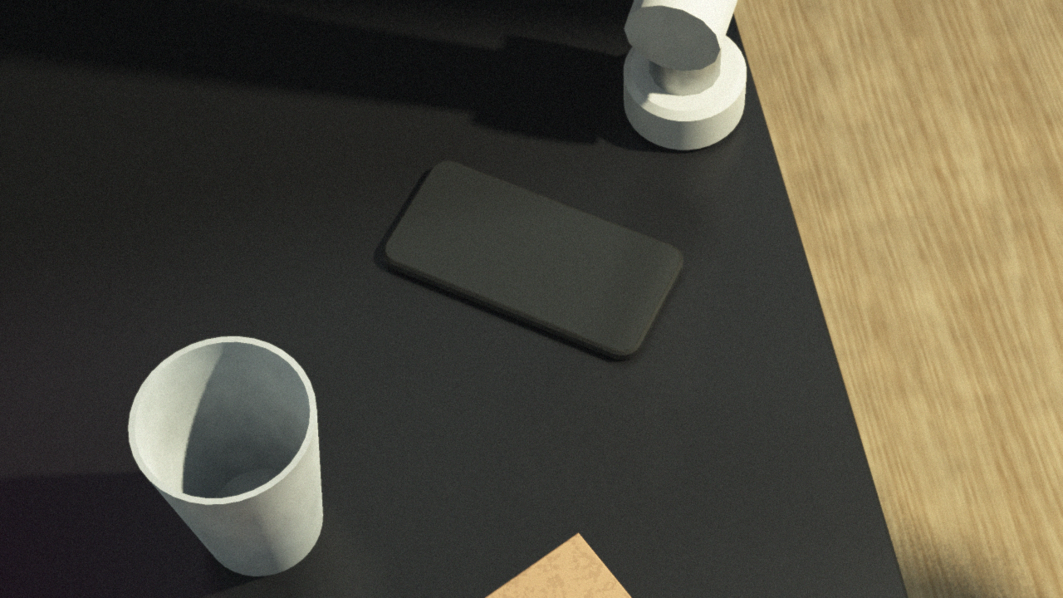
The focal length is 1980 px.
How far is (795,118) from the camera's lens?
2.006 meters

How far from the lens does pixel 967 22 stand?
205.7cm

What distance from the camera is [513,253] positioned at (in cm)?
106.9

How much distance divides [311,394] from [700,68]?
0.285 meters

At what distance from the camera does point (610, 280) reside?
3.469 ft

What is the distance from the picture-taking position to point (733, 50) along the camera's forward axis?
109.9cm

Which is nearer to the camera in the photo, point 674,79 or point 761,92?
point 674,79

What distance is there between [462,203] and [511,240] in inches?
1.46

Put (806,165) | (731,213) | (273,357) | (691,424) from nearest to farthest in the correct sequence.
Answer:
1. (273,357)
2. (691,424)
3. (731,213)
4. (806,165)

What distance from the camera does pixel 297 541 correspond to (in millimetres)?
967

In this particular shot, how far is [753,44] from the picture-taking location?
6.748ft

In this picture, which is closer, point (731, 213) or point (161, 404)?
point (161, 404)

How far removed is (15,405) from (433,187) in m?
0.253

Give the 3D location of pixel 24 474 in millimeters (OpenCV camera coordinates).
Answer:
(-262, 91, 1024)

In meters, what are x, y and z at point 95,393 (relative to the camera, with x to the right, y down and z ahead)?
(-0.231, 0.050, 1.047)

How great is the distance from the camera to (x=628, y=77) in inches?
43.10

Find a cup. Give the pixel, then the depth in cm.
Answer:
[234,447], 99.5 cm

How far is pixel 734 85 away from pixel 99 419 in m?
0.386
